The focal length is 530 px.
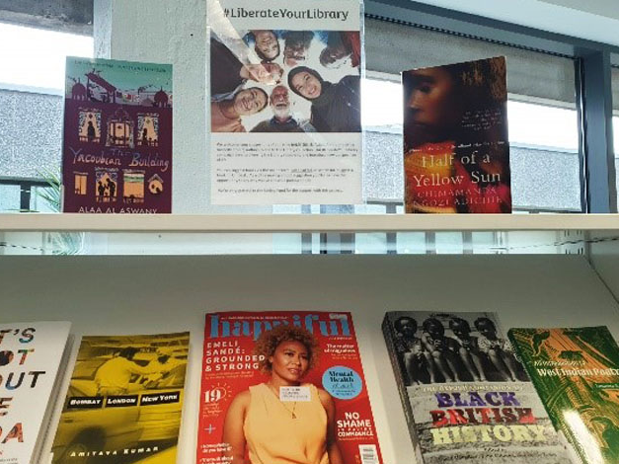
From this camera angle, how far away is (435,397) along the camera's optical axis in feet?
2.98

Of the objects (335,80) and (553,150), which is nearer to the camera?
(335,80)

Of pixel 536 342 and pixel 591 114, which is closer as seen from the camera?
pixel 536 342

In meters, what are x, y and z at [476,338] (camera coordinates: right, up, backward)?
(0.31, -0.20, -1.02)

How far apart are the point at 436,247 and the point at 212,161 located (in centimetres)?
58

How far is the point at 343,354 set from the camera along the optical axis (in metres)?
0.98

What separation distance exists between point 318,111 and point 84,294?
0.56 m

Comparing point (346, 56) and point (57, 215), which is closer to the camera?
point (57, 215)

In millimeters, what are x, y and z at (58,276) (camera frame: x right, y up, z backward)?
(-489, -88, -1021)

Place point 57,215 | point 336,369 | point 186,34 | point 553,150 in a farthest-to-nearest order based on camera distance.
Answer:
point 553,150, point 186,34, point 336,369, point 57,215

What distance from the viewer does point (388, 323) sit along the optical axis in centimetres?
101

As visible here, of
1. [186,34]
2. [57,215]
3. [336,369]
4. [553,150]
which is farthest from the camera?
[553,150]

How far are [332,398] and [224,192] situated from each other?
395 millimetres

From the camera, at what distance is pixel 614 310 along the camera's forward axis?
1150 millimetres

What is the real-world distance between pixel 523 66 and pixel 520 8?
1.28 feet

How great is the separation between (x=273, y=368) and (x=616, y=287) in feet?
2.47

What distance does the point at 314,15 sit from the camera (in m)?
0.97

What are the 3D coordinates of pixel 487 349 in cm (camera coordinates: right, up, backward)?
(33, -22, -100)

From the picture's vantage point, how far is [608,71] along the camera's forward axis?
2.89 metres

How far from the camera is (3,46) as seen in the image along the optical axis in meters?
1.97

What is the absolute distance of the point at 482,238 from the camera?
111 centimetres

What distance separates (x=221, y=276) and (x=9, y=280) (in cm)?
41

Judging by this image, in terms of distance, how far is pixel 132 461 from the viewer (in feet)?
2.55
